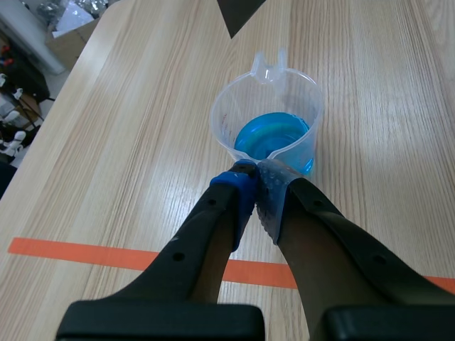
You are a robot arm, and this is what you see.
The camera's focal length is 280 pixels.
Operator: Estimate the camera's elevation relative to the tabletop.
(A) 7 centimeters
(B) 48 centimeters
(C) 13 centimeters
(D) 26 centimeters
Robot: (D) 26 centimeters
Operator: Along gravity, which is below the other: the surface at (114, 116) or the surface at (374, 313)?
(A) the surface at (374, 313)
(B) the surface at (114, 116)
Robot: (B) the surface at (114, 116)
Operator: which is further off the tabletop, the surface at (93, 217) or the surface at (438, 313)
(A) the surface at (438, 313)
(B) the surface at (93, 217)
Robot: (A) the surface at (438, 313)
